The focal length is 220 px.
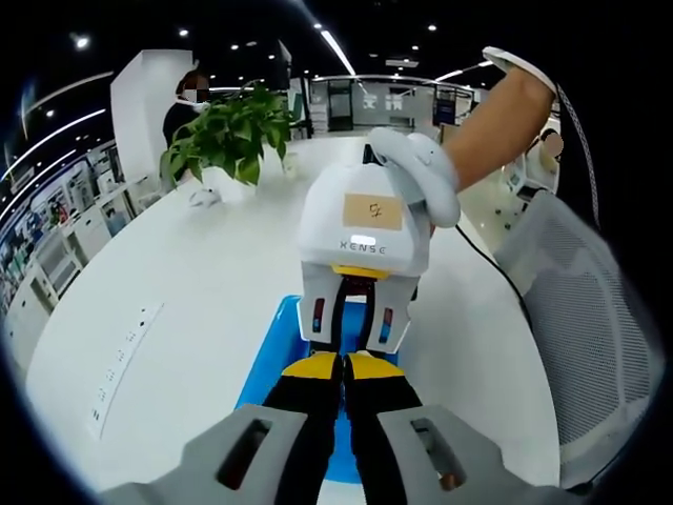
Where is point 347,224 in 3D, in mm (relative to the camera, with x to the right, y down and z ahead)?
(3, -13, 96)

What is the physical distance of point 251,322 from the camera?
26.3 centimetres

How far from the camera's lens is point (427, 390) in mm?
182

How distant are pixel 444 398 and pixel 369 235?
0.642 ft

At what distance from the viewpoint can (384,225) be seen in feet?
0.309

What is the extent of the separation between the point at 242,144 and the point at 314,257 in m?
0.495

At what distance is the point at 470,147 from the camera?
0.170m

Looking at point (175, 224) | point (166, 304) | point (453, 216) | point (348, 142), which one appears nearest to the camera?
point (453, 216)

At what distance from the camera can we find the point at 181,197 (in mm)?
726

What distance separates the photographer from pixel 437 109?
4584 millimetres

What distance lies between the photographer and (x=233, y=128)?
1.321ft

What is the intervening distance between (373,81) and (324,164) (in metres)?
5.831

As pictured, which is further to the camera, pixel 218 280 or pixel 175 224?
pixel 175 224

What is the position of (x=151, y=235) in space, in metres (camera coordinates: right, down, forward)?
(-0.567, -0.056, 0.487)

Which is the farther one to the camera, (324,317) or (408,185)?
(324,317)

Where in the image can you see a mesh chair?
[588, 317]

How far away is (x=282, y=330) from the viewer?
212 millimetres

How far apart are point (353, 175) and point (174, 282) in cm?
39.4
